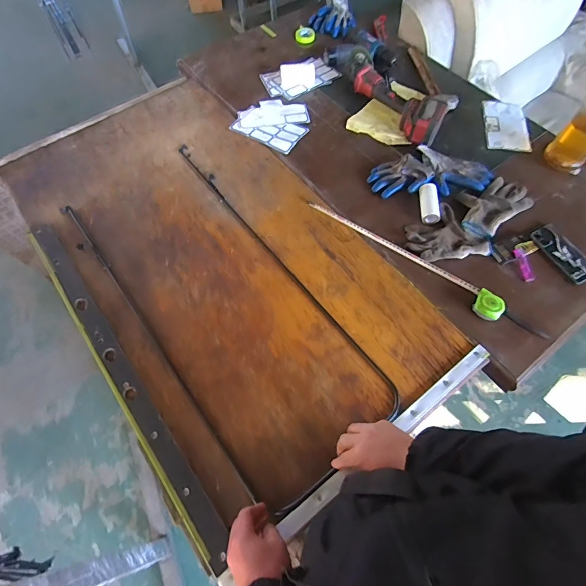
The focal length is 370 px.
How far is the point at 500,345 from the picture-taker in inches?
30.48

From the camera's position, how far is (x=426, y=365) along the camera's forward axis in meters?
0.753

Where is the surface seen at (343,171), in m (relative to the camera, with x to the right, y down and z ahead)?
(0.135, -0.325, 0.988)

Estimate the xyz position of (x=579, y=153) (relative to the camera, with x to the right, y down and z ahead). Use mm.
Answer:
(732, -357, 944)

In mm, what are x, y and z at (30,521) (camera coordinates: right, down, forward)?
(-915, 796, 1288)

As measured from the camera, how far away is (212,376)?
0.763 meters

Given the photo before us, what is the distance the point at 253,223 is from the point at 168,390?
17.34 inches

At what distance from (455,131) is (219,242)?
0.710 meters

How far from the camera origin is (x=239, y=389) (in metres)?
0.745

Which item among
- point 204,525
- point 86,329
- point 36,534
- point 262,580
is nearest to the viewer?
point 262,580

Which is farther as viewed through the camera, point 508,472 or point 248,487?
point 248,487

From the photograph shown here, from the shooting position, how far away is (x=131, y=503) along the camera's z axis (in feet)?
4.337

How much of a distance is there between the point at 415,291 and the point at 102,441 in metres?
1.288

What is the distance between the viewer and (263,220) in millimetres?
928

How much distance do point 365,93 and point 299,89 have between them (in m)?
0.209

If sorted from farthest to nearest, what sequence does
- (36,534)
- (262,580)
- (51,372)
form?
(51,372)
(36,534)
(262,580)

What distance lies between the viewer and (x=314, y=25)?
1301 millimetres

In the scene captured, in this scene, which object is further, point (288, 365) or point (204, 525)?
point (288, 365)

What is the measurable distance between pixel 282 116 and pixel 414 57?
0.509 metres

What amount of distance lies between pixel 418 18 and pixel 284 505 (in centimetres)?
147.6

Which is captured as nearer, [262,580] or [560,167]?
[262,580]

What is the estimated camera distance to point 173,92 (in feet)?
3.828

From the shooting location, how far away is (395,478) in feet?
1.390
